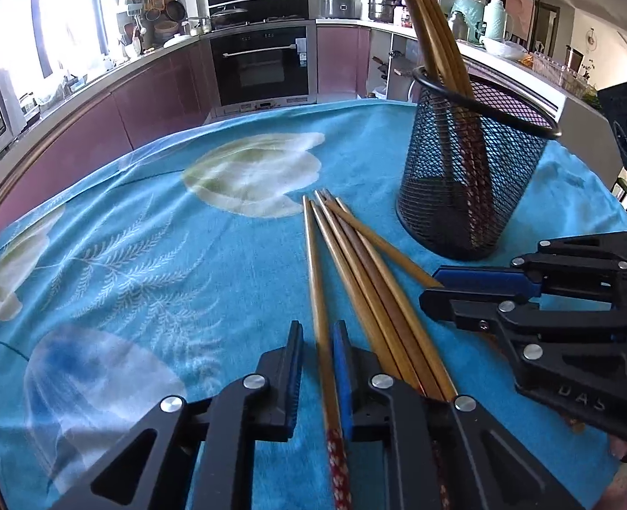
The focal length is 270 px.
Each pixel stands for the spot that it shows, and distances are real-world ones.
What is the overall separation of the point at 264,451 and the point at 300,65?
2379 millimetres

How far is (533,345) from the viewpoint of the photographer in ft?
0.21

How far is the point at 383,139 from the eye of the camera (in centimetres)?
24.7

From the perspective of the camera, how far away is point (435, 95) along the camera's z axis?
3.95 inches

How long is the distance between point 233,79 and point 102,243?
7.427 feet

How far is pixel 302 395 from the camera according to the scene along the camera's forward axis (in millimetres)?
111

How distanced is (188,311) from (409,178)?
0.15 metres

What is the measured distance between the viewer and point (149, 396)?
10.6cm

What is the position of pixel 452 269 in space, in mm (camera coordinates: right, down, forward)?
(74, 7, 131)

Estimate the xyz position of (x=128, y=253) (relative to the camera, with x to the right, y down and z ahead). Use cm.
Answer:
(-13.4, -0.2, 16.4)

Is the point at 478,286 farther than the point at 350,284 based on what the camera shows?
No

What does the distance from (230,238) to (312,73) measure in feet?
7.46

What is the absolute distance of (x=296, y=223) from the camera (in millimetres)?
178

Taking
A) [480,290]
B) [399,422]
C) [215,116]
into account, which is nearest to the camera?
[399,422]

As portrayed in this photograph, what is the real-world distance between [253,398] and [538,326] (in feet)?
0.33

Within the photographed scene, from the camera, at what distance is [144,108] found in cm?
91.8

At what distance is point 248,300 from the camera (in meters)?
0.14

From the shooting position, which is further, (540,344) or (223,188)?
(223,188)

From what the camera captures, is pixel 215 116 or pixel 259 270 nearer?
pixel 259 270

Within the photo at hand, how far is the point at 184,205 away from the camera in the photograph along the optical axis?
192 millimetres

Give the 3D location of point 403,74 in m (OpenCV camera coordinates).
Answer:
(0.511, -1.035, 1.245)

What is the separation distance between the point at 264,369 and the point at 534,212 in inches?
9.88

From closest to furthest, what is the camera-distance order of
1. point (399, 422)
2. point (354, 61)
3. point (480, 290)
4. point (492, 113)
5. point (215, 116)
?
point (399, 422) → point (492, 113) → point (480, 290) → point (354, 61) → point (215, 116)
